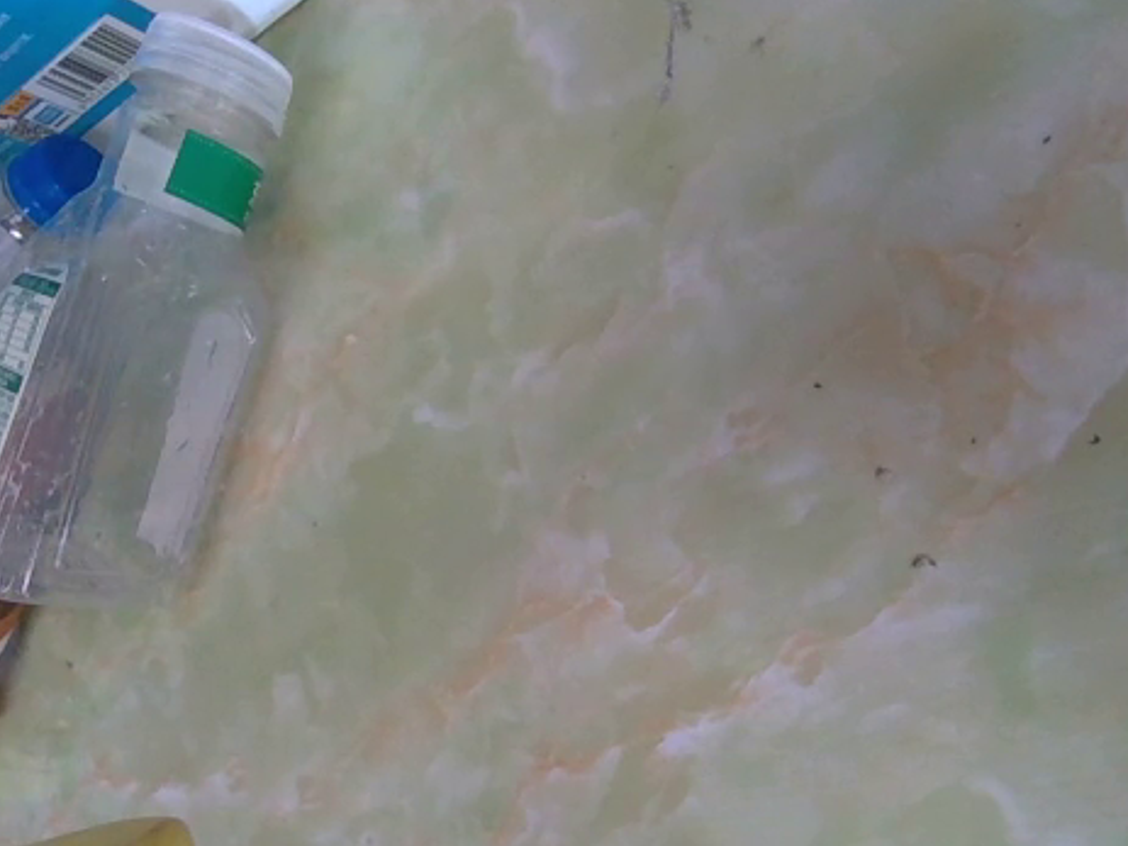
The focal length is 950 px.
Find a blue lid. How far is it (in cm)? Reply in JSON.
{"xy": [49, 174], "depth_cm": 30.4}
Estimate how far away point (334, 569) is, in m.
0.26
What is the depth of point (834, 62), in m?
0.20
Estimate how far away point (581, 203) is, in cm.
23.3
